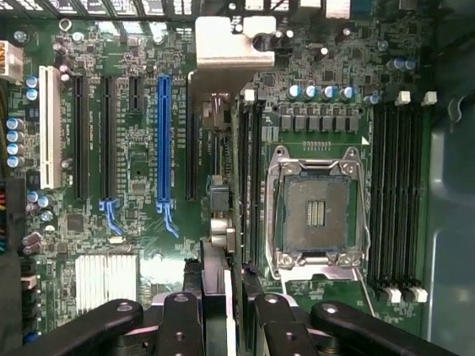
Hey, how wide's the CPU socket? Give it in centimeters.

Somewhere near 7.8 cm.

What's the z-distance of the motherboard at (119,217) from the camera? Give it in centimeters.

Roughly 25.0 cm.

